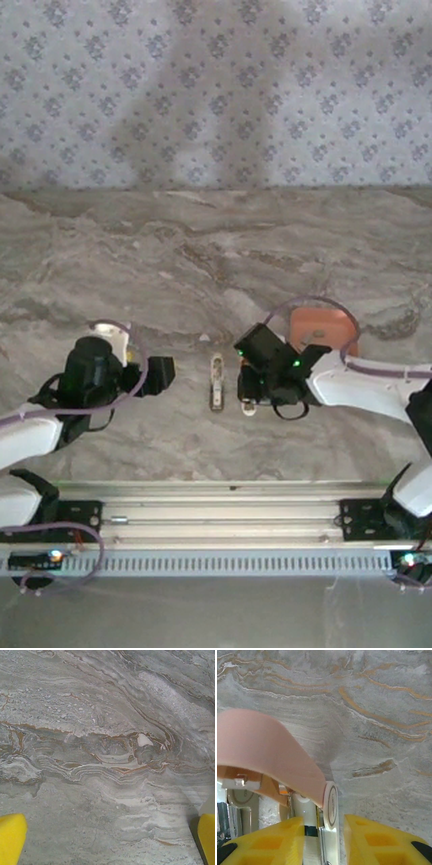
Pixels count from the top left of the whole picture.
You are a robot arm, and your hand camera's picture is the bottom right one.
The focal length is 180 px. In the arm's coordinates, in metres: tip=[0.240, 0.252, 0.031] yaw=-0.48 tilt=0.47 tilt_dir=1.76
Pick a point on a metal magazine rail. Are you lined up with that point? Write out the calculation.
Metal magazine rail: pixel (220, 815)
Going straight down, the gripper lands at: (324, 823)
Gap right in the picture ≈ -0.066 m
Gap up in the picture ≈ -0.001 m
Picture right, in the arm's axes = (cos(yaw), sin(yaw)) = (cos(-0.48), sin(-0.48)) = (0.887, -0.462)
Picture up, in the arm's axes = (-sin(yaw), cos(yaw)) = (0.462, 0.887)
Move = gap right × picture right + gap up × picture up = -0.066 × (0.887, -0.462) + (-0.001) × (0.462, 0.887) = (-0.059, 0.030) m
New position = tip + move = (0.240, 0.252) + (-0.059, 0.030) = (0.181, 0.282) m
Length of the move = √((-0.059)² + 0.030²) = 0.066 m
Lined up (within 0.02 m)? 0.066 ≥ 0.02, so no
